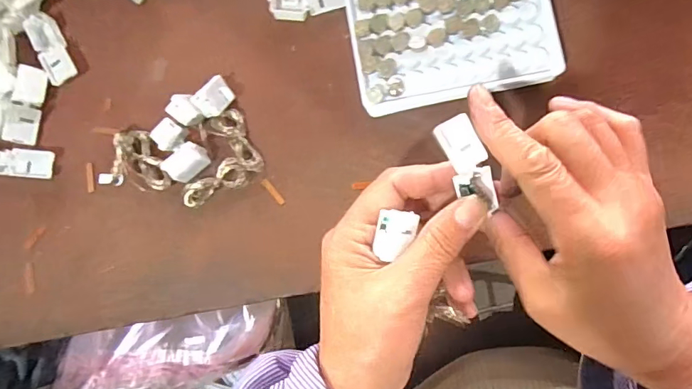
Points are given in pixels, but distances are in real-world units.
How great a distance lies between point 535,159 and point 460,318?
0.094 metres

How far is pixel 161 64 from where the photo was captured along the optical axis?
367mm

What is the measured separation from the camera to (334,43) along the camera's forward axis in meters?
0.345

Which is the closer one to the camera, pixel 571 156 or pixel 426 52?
pixel 571 156

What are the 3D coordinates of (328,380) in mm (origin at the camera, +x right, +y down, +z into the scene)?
(-8, 96, 235)

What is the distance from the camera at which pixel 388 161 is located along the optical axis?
327 mm

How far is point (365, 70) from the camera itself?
0.305m

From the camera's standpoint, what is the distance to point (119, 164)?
336mm

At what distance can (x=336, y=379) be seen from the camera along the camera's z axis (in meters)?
0.232

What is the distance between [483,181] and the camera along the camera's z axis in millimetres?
246

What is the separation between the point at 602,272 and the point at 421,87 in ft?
0.534

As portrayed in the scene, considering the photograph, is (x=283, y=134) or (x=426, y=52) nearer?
(x=426, y=52)

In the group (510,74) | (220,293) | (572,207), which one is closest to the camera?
(572,207)

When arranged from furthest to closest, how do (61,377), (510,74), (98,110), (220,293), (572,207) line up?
(61,377)
(98,110)
(220,293)
(510,74)
(572,207)

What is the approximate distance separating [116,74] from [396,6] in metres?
0.217

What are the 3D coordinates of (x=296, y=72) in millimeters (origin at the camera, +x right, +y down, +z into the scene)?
(-35, -90, 348)

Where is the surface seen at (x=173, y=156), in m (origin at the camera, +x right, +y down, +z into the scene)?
(-0.116, -0.026, 0.329)

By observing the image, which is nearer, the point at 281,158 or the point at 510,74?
the point at 510,74

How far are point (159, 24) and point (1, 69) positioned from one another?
0.114 metres

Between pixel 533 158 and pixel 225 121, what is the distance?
22.3cm

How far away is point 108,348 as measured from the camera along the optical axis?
76.4 centimetres

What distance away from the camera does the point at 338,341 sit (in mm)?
233

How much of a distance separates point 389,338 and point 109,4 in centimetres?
33.5
